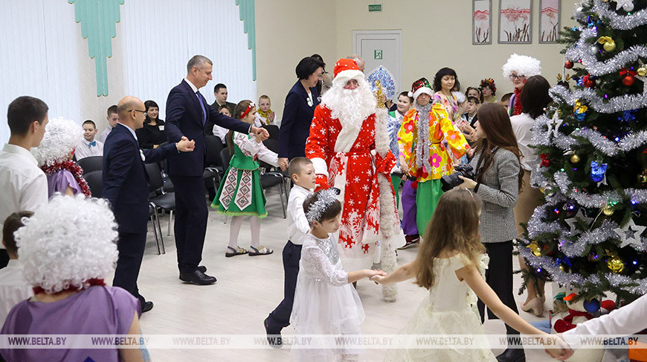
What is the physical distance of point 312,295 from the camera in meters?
3.34

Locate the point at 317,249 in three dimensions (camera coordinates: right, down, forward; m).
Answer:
(-0.03, 0.34, 3.22)

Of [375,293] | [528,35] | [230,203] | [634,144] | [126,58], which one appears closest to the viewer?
[634,144]

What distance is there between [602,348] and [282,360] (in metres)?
1.89

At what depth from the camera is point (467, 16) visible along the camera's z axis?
1070 cm

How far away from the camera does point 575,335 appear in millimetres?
2639

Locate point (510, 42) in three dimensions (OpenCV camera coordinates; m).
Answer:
(3.02, -2.23, 10.34)

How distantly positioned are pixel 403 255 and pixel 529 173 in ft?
6.18

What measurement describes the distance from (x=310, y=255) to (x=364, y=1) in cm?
915

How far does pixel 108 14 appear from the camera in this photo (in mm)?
7664

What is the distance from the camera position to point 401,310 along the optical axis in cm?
482

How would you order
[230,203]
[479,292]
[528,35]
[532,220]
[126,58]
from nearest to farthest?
1. [479,292]
2. [532,220]
3. [230,203]
4. [126,58]
5. [528,35]

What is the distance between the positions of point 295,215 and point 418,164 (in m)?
2.43

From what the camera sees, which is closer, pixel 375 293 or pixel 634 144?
pixel 634 144

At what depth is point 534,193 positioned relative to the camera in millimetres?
4609

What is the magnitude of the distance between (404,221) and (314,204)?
10.8 feet

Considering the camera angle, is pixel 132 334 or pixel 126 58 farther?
pixel 126 58

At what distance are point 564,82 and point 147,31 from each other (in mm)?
5854

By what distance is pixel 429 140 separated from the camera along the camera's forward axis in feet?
18.9

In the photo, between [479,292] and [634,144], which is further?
[634,144]

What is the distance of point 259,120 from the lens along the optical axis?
28.7 feet

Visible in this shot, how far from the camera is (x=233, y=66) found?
963 centimetres

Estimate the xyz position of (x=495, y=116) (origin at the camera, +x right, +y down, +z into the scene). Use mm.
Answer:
(969, -362, 3605)
